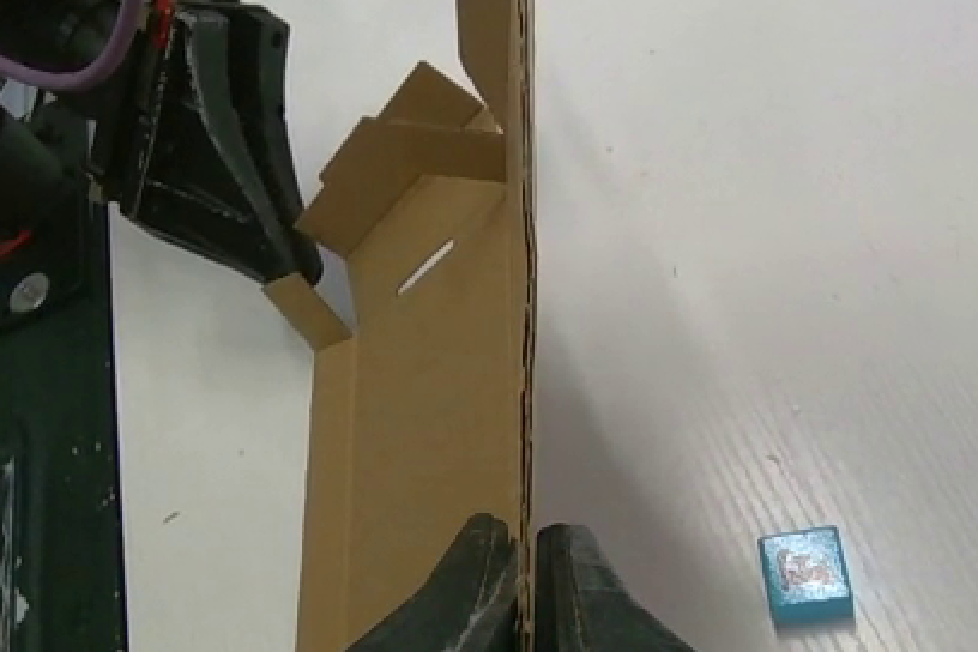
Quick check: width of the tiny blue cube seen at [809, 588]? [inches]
I'd estimate 1.1 in.
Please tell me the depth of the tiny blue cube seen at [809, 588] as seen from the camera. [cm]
That's 33.1 cm.
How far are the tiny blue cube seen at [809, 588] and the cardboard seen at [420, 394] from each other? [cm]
That's roughly 16.0 cm.
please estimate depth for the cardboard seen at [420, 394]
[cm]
I'd say 36.4 cm.
